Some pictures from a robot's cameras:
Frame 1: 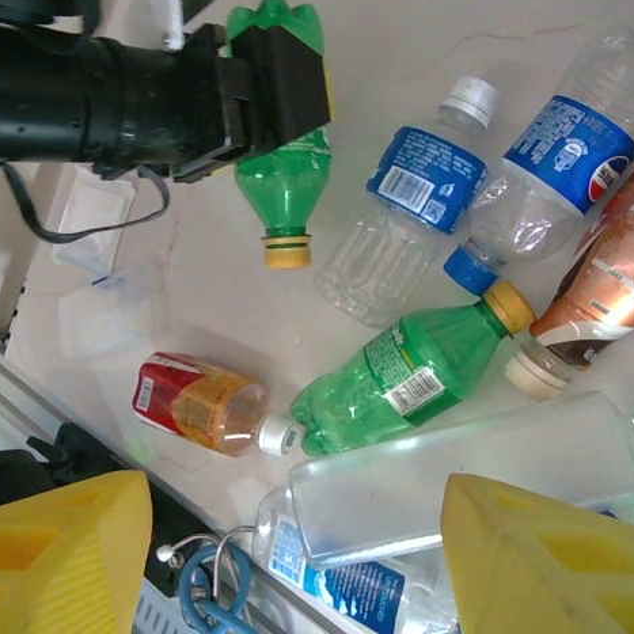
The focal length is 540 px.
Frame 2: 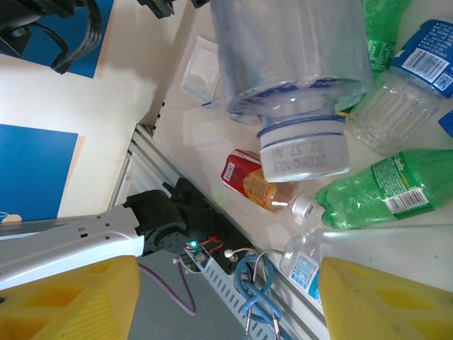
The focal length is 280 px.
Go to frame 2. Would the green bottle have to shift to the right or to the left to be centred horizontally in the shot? left
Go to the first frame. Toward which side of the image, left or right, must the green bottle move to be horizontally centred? left
